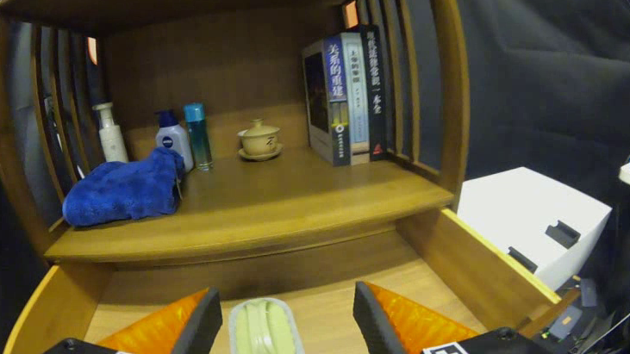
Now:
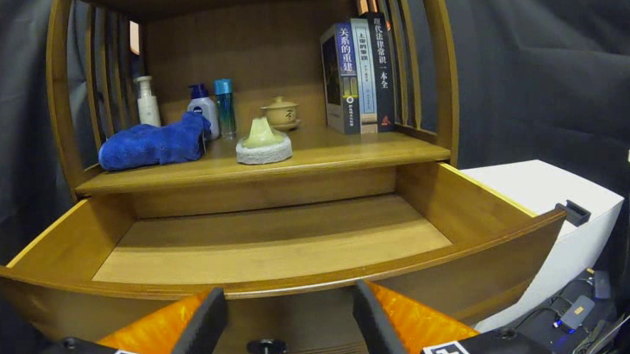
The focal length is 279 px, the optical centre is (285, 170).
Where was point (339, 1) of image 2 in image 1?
[321, 7]
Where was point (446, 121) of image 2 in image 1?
[453, 160]
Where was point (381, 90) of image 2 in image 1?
[374, 116]
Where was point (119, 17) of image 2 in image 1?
[71, 35]
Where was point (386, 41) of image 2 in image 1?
[381, 58]
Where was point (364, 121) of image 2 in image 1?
[354, 152]
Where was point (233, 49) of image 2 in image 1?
[203, 66]
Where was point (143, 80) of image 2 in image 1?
[103, 108]
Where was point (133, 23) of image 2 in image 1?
[89, 39]
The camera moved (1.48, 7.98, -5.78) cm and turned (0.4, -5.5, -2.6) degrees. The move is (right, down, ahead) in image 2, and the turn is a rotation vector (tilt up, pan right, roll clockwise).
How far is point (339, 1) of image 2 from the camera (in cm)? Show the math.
In image 1: (321, 7)
Lens distortion: too large to triangulate
Depth: about 55.5 cm
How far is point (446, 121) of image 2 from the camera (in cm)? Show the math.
In image 1: (453, 160)
Lens distortion: too large to triangulate
Depth: about 33.7 cm
